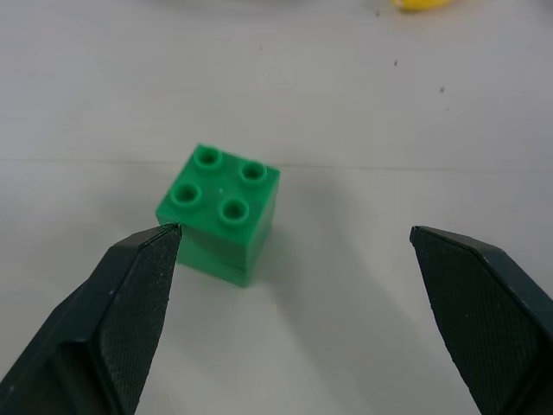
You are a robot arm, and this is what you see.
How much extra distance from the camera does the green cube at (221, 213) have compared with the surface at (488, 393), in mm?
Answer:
Roughly 48 mm.
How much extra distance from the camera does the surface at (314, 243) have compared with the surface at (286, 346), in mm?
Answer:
Roughly 24 mm.
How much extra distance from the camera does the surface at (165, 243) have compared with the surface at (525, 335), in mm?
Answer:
Roughly 30 mm.
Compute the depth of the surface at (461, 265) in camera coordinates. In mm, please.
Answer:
Roughly 77 mm.
